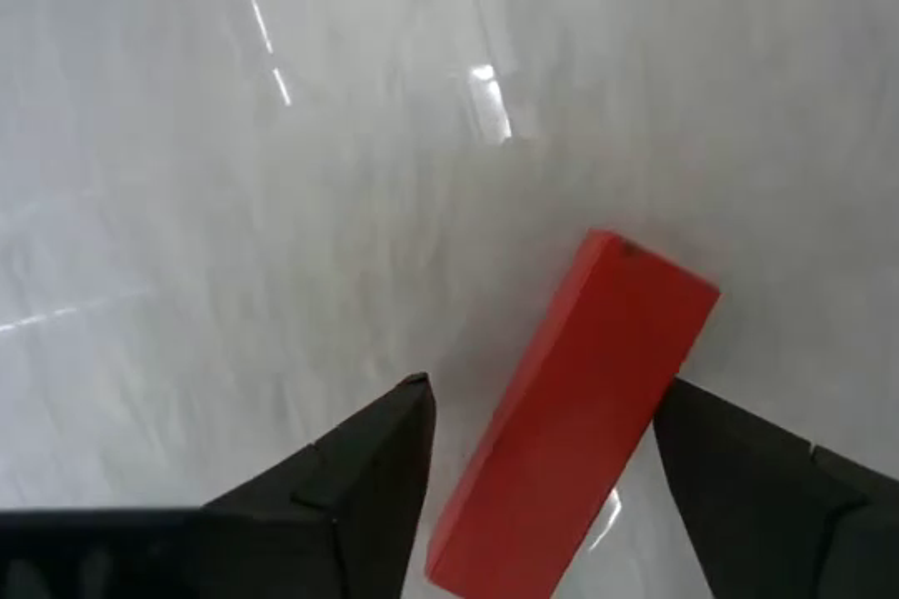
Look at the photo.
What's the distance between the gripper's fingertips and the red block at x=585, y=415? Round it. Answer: 1 centimetre.
